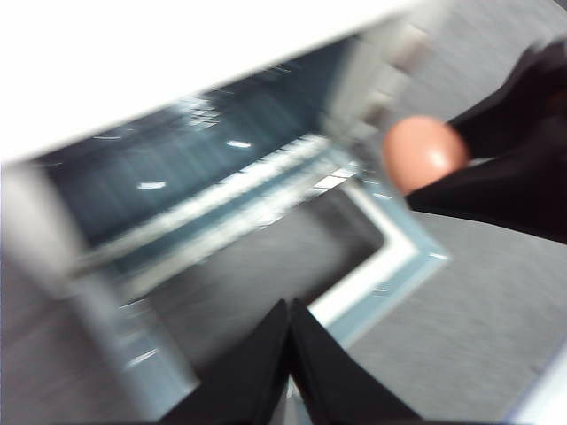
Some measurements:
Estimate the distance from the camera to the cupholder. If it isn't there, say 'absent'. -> absent
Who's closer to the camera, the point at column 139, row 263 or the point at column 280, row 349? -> the point at column 280, row 349
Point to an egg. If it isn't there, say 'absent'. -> column 424, row 152
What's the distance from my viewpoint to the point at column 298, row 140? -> about 17.5 in
